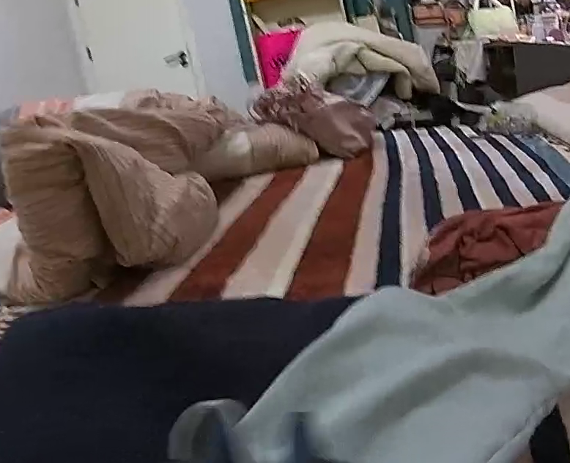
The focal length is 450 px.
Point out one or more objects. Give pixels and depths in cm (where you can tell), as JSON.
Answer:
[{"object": "navy garment", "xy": [83, 400]}, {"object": "bunched beige duvet", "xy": [98, 209], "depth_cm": 55.0}, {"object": "maroon garment", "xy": [486, 239], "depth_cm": 45.1}]

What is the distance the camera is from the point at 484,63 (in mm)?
1662

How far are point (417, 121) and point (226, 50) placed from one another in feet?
5.53

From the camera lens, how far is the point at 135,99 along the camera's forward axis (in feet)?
3.42

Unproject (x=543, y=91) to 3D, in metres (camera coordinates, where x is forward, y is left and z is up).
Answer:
(1.272, -0.856, 0.500)

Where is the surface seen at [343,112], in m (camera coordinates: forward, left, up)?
(1.086, -0.145, 0.298)

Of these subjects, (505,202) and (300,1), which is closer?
(505,202)

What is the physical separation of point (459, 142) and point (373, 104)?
2.717 feet

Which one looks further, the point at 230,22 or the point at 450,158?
the point at 230,22

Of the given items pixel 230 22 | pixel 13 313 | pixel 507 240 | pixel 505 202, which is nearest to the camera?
pixel 507 240

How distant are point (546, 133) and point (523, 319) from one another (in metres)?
1.04

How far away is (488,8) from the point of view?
5.983 ft

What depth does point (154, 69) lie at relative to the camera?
3132mm

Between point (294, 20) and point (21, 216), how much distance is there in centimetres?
261.1

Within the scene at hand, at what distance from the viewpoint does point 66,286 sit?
0.58 m

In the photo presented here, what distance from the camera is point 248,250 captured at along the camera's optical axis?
670mm

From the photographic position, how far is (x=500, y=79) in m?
1.54

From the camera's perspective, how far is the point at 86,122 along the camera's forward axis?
609mm
